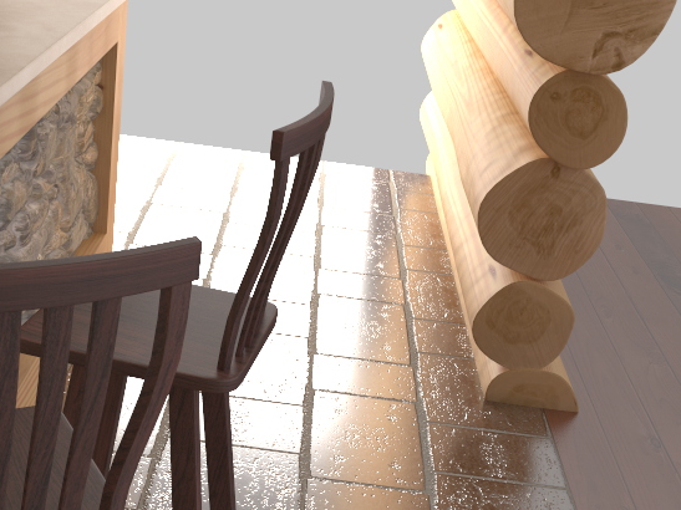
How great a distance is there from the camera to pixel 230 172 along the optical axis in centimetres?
583

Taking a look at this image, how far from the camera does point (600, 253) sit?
5.44m

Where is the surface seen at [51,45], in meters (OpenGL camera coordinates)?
(-0.62, 0.45, -2.36)

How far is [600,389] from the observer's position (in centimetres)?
404

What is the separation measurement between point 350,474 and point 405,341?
1.00 m

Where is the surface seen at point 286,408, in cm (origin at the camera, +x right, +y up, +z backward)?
(-17, -50, -358)

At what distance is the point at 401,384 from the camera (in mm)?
3854

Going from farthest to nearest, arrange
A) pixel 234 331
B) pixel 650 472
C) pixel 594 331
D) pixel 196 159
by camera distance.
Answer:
pixel 196 159, pixel 594 331, pixel 650 472, pixel 234 331

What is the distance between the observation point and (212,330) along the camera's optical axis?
6.90ft

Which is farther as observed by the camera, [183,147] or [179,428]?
[183,147]

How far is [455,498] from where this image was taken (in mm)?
3235

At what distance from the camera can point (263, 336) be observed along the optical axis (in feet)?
6.92

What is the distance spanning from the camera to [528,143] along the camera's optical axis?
3.69m

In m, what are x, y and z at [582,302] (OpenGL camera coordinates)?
(1.04, -0.21, -4.80)

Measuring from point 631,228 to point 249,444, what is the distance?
3.18 m

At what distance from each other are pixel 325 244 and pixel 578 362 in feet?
4.38

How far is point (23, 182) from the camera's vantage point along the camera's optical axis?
3.02 m

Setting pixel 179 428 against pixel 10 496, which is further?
pixel 179 428

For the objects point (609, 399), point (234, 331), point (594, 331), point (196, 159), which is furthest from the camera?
point (196, 159)

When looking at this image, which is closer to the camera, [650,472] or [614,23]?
[614,23]

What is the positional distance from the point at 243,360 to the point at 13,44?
881 mm

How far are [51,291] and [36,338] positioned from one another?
866mm

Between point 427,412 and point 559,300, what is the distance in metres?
0.57
